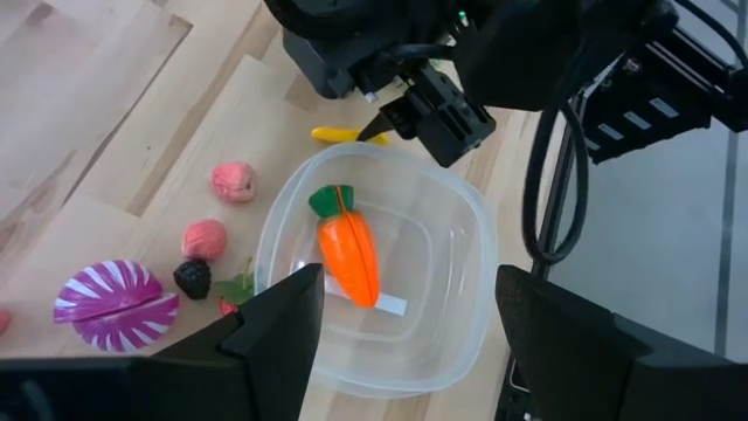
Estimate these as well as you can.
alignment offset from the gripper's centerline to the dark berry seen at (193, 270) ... 5.2 in to the left, 2.6 in down
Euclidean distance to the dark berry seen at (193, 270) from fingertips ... 7.6 in
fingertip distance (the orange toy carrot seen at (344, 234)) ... 6.3 in
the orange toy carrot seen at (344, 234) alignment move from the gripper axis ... 1.3 in to the left, 1.9 in down
